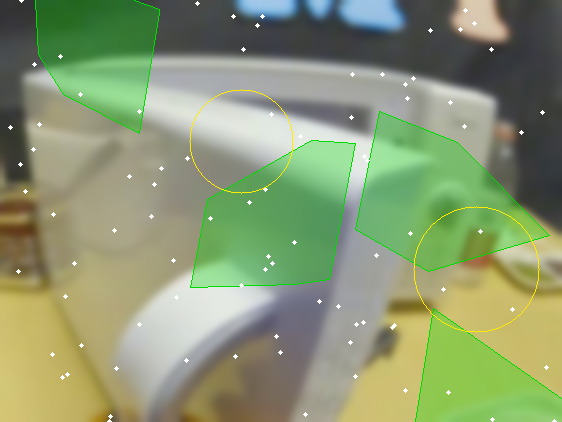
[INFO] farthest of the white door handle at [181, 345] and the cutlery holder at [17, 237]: the cutlery holder
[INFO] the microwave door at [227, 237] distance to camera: 0.12 meters
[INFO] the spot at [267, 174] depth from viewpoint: 0.10 meters
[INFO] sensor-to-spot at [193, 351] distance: 0.10 meters
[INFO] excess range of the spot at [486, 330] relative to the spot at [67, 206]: 0.20 meters
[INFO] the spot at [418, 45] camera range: 0.90 meters
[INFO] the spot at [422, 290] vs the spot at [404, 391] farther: the spot at [422, 290]
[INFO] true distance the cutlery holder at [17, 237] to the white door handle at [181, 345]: 0.39 meters
